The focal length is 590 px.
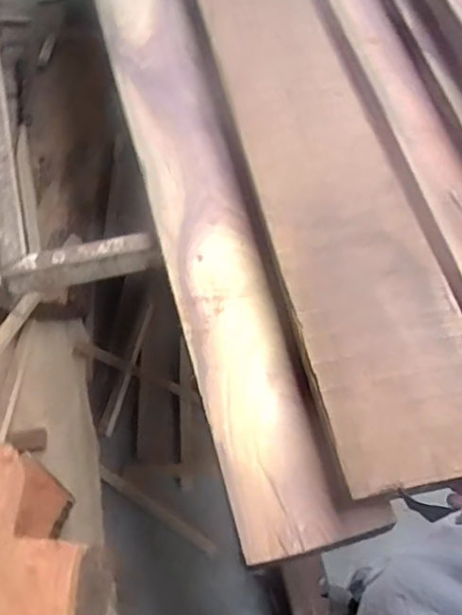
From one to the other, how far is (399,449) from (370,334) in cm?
16.6

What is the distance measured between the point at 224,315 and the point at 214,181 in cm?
28.1

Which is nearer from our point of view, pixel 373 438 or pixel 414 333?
pixel 373 438

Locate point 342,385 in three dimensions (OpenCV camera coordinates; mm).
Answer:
(149, 104, 796)

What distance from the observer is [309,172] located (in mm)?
1016

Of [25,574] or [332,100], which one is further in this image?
[332,100]

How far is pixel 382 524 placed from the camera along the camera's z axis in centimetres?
77.1

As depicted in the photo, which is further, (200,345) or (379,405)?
(200,345)

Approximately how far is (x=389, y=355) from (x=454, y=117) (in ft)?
1.847

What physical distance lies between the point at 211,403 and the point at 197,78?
76.5 centimetres

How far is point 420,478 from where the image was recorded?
72.8 cm

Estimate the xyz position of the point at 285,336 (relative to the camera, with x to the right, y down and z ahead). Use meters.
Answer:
(0.085, 0.045, 0.925)

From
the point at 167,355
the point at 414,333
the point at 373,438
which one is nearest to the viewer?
the point at 373,438

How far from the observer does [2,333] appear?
4.766 feet

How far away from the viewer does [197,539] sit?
148.7cm

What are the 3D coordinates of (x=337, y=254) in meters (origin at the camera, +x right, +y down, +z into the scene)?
(0.163, -0.082, 0.914)

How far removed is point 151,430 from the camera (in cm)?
156.1

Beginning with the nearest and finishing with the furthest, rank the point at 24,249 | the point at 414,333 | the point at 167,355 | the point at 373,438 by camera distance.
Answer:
the point at 373,438 → the point at 414,333 → the point at 24,249 → the point at 167,355

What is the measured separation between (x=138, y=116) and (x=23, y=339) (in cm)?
66.3

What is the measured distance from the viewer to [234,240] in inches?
40.44

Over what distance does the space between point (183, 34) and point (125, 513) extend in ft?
3.826

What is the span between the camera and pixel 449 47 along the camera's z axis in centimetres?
112.7

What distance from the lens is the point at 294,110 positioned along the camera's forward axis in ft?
3.547
